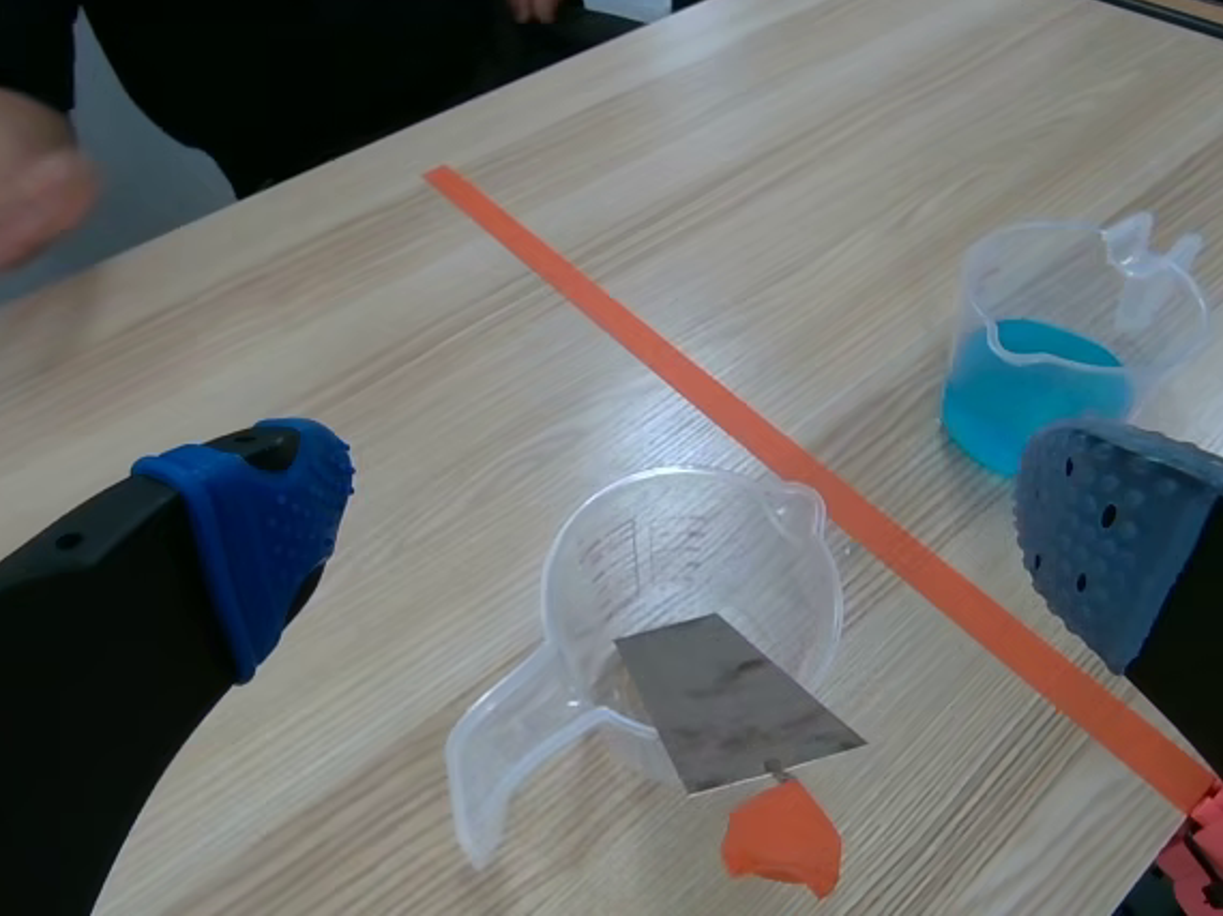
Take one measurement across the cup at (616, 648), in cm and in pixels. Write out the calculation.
True span ≈ 13.9 cm
Endpoints: (446, 758), (825, 515)
Apparent span = √((825 - 446)² + (758 - 515)²) = 450 px
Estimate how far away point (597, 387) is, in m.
0.43
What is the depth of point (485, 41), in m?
0.89
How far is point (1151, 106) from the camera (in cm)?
58.0
